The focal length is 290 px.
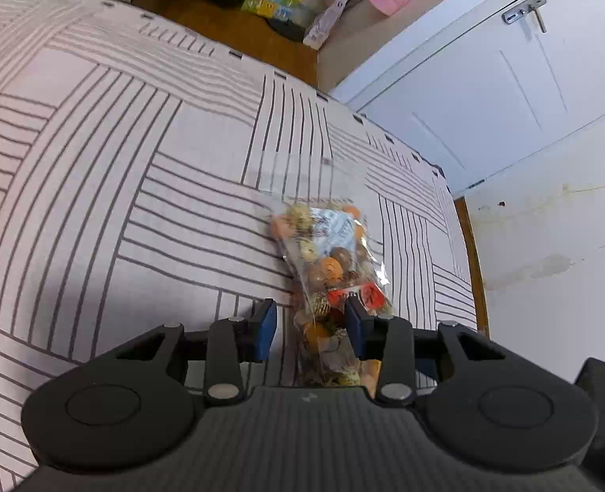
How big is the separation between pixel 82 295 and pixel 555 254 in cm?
157.1

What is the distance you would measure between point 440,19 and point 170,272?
1.09 meters

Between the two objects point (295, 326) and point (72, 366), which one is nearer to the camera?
point (72, 366)

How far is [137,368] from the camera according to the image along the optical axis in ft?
0.21

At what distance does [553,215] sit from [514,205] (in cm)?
24.1

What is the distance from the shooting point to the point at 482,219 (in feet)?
4.62

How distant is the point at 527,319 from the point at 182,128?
149.6 cm

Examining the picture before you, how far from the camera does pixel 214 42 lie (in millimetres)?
244

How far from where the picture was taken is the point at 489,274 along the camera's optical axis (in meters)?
1.30

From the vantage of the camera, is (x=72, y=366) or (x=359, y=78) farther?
(x=359, y=78)

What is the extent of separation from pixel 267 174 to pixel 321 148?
0.07 metres

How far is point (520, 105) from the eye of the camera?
3.004 feet

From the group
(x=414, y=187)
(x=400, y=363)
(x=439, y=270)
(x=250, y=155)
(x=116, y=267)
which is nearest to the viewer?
(x=400, y=363)

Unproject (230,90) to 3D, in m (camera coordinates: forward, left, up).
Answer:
(0.217, 0.061, 0.129)

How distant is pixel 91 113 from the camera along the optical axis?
0.14 m

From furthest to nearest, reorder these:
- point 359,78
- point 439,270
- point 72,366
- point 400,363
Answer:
point 359,78 → point 439,270 → point 72,366 → point 400,363

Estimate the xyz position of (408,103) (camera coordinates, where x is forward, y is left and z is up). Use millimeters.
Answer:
(1050, -430, 581)

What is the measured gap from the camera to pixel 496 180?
135.6 cm

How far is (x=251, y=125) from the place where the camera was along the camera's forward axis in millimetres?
215

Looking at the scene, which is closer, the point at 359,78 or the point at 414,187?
the point at 414,187

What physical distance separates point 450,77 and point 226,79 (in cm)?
105.8

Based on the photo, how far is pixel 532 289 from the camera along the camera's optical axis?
1.07 meters

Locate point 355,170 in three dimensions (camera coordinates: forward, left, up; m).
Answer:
(0.276, -0.052, 0.073)
